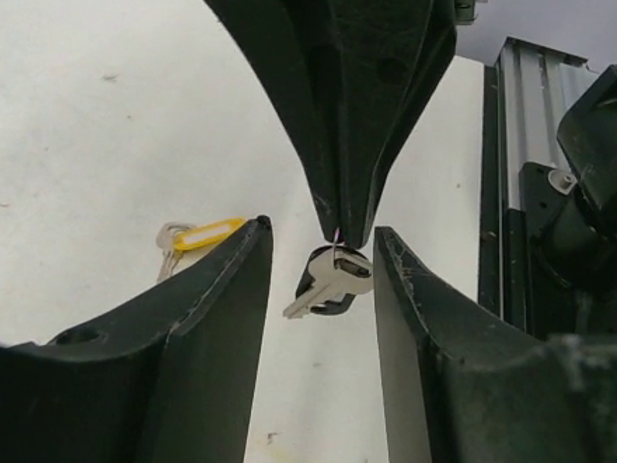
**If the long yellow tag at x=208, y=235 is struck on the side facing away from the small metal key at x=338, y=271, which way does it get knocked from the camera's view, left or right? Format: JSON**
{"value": "right"}

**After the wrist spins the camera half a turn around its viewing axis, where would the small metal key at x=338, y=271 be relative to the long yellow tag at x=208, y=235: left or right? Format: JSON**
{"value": "left"}

